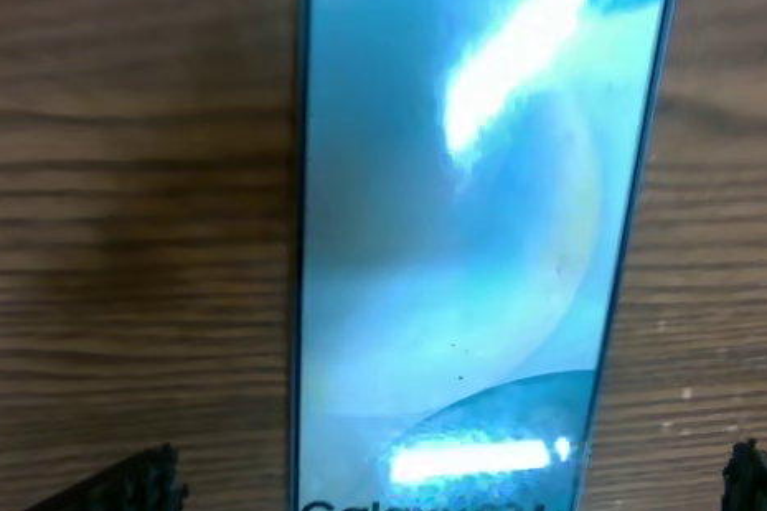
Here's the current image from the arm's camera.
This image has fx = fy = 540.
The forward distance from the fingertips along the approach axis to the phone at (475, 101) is 5.0 centimetres.
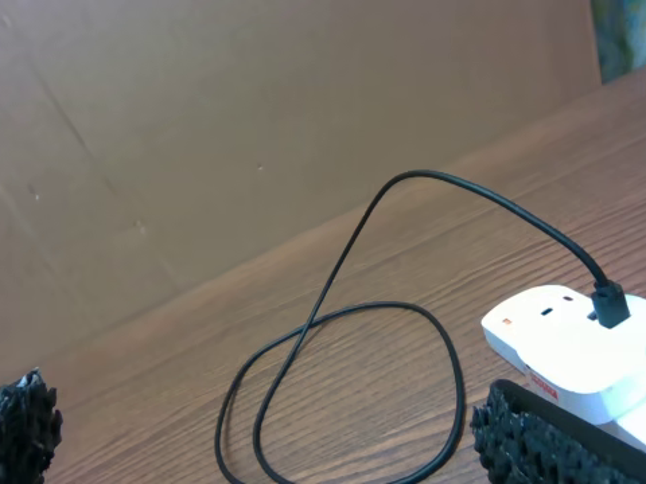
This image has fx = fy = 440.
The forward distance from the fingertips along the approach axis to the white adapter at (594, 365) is 9.5 centimetres.
